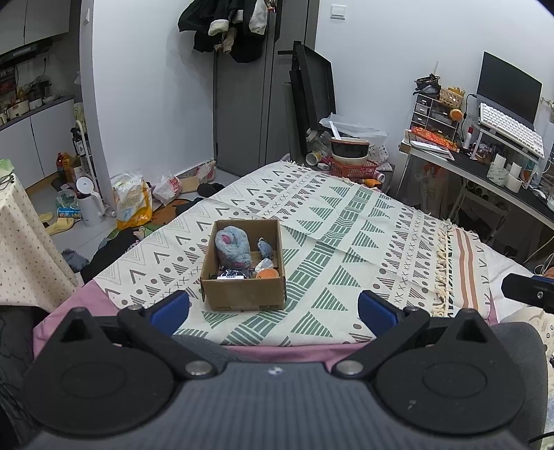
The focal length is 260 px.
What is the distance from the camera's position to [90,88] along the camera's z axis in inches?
38.32

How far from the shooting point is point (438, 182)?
3.342ft

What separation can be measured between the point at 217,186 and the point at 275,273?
1.33 meters

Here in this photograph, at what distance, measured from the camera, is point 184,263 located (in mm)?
614

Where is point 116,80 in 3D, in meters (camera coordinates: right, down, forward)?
(-0.870, -0.829, 1.041)

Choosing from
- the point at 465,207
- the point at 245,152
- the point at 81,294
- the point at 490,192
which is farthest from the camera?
the point at 245,152

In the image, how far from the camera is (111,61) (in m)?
0.95

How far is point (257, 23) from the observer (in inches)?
41.32

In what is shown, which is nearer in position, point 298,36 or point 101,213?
point 298,36

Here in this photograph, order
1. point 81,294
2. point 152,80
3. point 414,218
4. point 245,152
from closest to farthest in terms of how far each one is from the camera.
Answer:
point 81,294
point 414,218
point 152,80
point 245,152

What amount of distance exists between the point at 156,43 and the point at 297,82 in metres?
0.92

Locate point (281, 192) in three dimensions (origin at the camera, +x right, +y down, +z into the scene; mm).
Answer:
(25, -134, 887)

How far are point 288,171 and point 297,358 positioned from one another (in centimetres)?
74.6

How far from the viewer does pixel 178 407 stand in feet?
0.14

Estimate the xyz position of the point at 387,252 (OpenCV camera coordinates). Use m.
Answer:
(0.313, 0.059, 0.665)

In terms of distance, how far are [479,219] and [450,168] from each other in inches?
24.52

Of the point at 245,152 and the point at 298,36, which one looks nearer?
the point at 298,36

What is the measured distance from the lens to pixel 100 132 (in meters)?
1.12

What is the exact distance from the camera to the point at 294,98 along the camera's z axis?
1054mm

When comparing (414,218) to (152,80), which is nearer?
(414,218)

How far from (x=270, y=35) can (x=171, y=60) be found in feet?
2.07

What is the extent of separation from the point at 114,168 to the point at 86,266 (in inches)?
24.08

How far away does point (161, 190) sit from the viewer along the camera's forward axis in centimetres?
153.9
